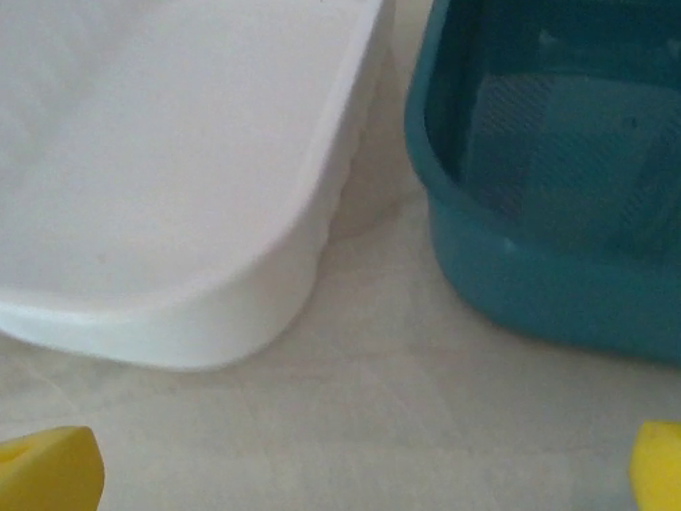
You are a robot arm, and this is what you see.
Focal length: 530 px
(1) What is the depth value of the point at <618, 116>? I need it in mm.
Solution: ~226mm.
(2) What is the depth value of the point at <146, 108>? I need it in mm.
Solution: ~256mm.
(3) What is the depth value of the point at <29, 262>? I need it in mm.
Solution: ~210mm.
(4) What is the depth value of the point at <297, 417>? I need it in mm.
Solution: ~169mm.
